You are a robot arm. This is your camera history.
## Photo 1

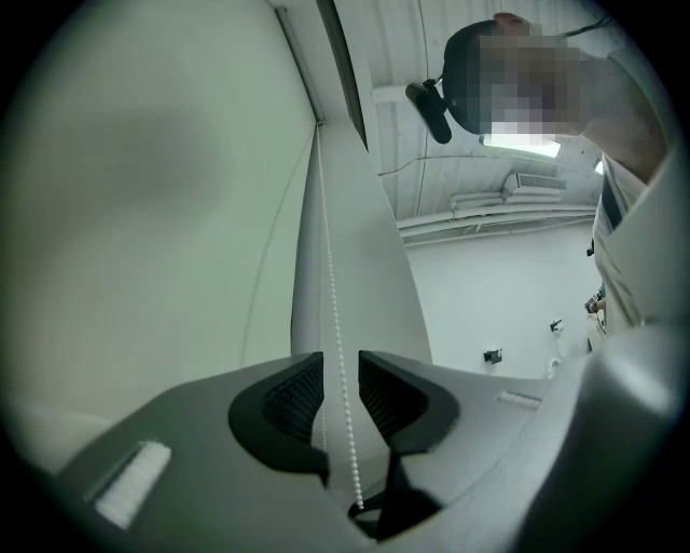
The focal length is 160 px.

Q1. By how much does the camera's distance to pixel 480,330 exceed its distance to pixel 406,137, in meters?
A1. 0.35

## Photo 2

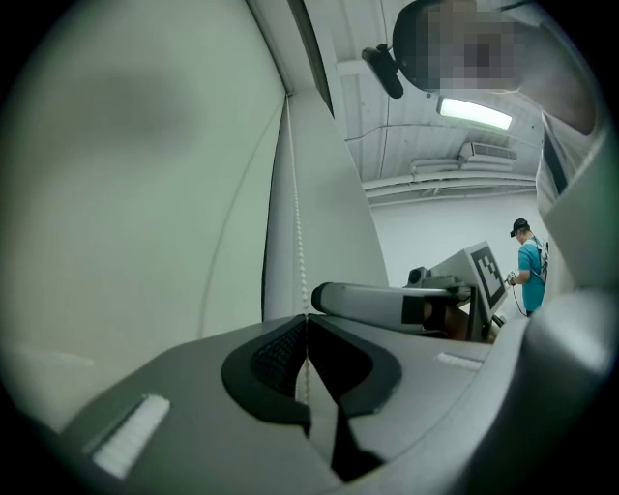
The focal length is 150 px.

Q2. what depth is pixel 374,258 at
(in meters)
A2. 0.24

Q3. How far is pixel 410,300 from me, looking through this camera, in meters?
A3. 0.09

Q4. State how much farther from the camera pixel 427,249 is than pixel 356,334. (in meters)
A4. 1.59

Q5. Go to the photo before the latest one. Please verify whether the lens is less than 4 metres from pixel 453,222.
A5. Yes

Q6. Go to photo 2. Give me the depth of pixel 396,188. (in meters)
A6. 1.63

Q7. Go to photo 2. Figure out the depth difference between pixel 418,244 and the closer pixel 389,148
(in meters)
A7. 0.24

